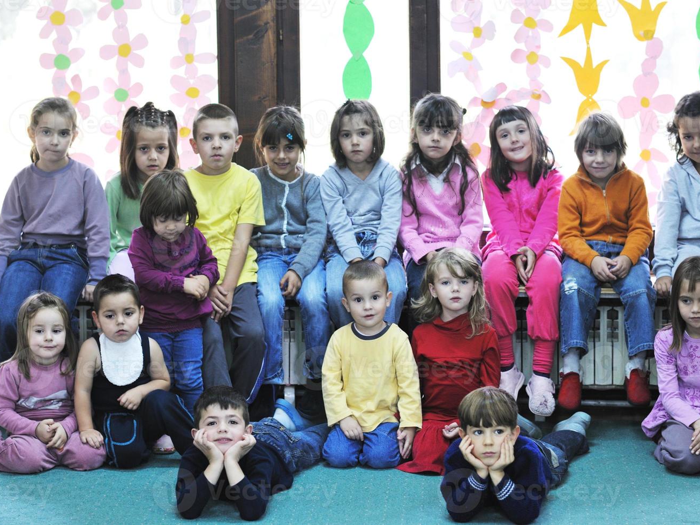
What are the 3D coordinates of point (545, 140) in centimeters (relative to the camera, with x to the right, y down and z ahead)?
(77, -48, 311)

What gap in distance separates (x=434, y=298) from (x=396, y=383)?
31 cm

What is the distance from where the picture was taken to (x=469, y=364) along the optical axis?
2482 millimetres

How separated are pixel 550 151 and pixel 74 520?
2117 mm

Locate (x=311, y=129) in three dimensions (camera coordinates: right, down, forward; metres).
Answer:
(-0.16, -0.56, 3.36)

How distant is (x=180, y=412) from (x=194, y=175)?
3.12 ft

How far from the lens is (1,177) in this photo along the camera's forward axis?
3.44 metres

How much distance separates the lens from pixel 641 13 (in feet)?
10.6

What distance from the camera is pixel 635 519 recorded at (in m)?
1.98

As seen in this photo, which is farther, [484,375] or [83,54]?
[83,54]

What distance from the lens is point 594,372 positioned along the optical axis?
285cm

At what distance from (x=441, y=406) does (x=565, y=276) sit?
687 millimetres

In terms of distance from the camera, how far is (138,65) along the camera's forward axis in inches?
133

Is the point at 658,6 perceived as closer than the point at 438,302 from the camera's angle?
No

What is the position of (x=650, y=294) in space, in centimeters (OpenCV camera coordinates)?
(104, 11, 273)

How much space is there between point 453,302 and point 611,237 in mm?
775

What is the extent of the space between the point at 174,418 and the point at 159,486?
225 millimetres

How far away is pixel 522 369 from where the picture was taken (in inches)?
113

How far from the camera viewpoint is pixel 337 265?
2856mm

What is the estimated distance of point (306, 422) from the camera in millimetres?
2739
